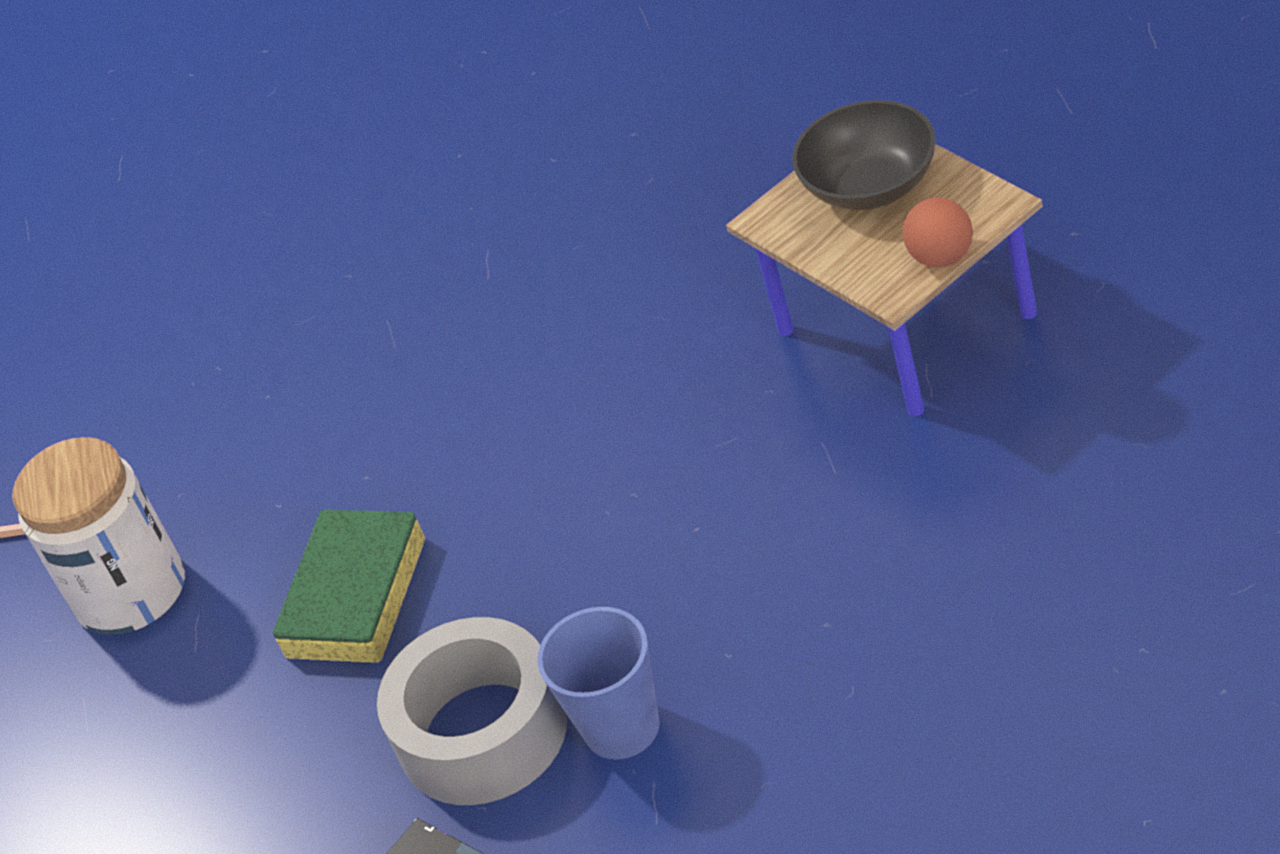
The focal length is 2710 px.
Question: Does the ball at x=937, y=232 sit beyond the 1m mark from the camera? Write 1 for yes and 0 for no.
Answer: 1

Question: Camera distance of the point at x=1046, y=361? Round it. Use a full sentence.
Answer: From where the picture was taken, the point at x=1046, y=361 is about 1.8m away.

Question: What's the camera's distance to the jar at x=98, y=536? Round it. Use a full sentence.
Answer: The jar at x=98, y=536 lies at roughly 1.8m from the camera.

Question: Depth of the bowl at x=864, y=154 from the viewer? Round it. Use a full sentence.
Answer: The depth of the bowl at x=864, y=154 is 1.8m.

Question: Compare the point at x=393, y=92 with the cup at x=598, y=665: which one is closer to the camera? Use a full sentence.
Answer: Measured from the camera, the closer of the point at x=393, y=92 and the cup at x=598, y=665 is the cup at x=598, y=665.

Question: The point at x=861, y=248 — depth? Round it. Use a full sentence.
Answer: Looking through the camera, the point at x=861, y=248 is about 1.8m away.

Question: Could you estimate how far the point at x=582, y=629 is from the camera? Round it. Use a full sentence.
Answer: The range from the camera to the point at x=582, y=629 is 1.7m.

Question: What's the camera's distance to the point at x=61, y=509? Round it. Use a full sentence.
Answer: In camera coordinates, the point at x=61, y=509 has a depth of 1.8m.

